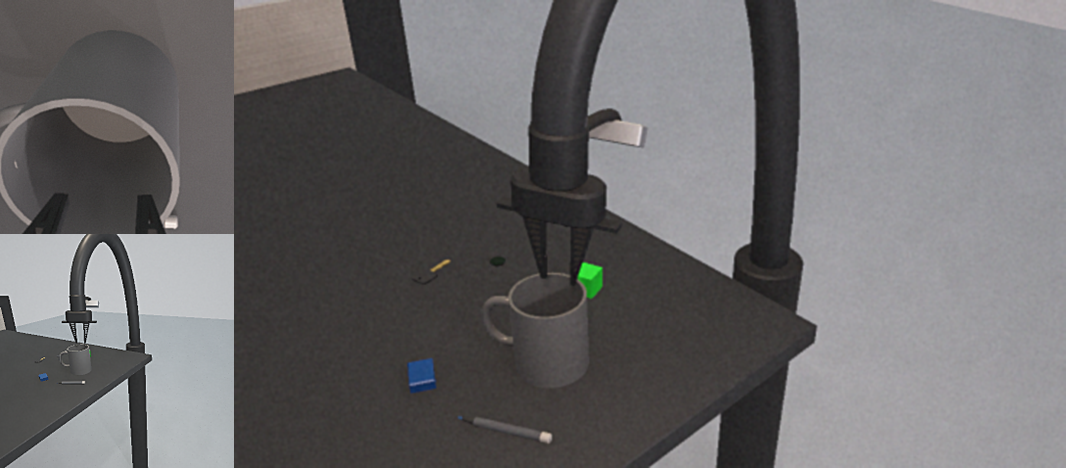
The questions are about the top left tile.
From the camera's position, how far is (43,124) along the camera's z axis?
22.2cm

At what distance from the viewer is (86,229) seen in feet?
0.636

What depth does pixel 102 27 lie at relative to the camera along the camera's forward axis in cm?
22.8

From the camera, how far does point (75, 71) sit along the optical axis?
175 mm

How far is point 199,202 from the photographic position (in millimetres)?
284

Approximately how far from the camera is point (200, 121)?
25.0 centimetres
